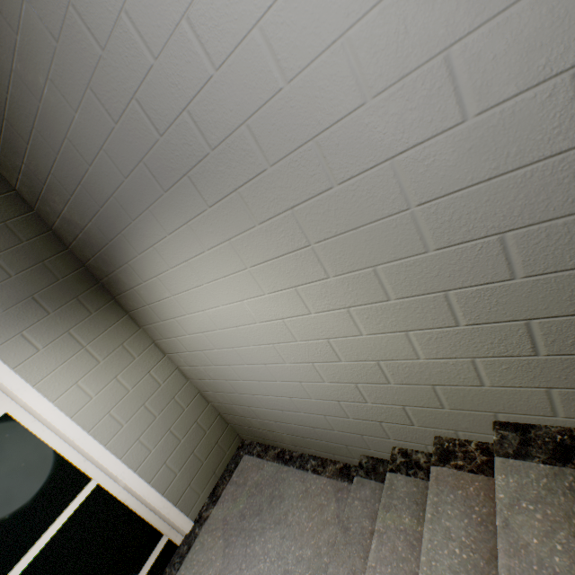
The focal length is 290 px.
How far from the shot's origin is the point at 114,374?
2305mm

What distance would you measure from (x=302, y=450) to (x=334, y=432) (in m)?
0.64

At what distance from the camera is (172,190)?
4.44 ft

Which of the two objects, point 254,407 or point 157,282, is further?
point 254,407

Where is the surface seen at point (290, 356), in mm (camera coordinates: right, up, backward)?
(19, -411, -1718)

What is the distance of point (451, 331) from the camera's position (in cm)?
111

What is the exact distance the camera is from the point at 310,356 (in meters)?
1.63

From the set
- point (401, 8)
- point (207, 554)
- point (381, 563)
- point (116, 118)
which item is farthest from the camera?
point (207, 554)

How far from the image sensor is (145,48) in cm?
101

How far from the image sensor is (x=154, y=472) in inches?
93.6

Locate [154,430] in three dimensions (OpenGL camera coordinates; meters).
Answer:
(-1.13, -1.22, -2.44)

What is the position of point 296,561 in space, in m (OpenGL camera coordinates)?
(0.06, -1.78, -1.86)

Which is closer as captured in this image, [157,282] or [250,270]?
[250,270]

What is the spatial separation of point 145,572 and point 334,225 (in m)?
3.14

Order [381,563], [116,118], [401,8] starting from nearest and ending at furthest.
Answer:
[401,8] → [116,118] → [381,563]

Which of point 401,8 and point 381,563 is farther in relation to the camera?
point 381,563

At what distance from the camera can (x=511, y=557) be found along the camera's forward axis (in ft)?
3.03

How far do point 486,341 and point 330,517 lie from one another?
5.60 feet

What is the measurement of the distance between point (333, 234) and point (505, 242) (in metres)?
0.53

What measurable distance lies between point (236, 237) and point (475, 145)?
948mm

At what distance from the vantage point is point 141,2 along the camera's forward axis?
36.2 inches

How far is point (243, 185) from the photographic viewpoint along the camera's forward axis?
3.78ft

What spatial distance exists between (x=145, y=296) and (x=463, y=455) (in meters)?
2.17
